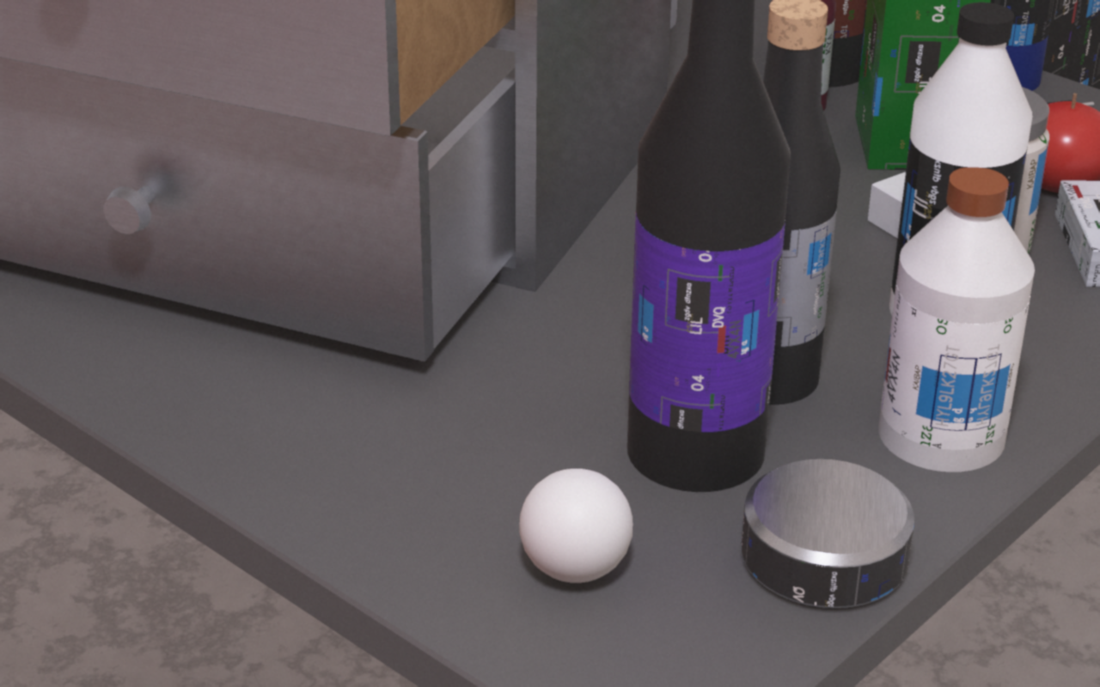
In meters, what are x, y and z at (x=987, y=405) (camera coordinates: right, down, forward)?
(0.234, 0.033, 1.043)

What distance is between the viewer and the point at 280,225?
1.111 metres

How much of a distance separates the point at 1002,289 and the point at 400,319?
0.336m

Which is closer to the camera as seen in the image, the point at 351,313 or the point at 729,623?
the point at 729,623

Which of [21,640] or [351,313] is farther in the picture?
[21,640]

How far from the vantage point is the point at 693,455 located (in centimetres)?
103.4

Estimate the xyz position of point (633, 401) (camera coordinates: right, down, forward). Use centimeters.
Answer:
(4.5, 3.1, 104.6)

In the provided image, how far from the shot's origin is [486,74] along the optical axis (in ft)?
4.265

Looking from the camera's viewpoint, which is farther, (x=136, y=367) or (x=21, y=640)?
(x=21, y=640)

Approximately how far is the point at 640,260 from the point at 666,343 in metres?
0.045

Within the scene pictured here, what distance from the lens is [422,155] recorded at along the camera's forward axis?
3.456ft

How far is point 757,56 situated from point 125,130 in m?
0.565

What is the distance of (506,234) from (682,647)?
351 mm

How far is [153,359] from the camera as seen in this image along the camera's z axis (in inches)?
45.23

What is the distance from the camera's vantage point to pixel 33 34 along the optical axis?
3.500 feet

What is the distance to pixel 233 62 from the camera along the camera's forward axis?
3.358ft

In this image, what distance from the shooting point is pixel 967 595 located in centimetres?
213.8

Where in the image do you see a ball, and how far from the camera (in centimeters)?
[576,525], 94.9 centimeters
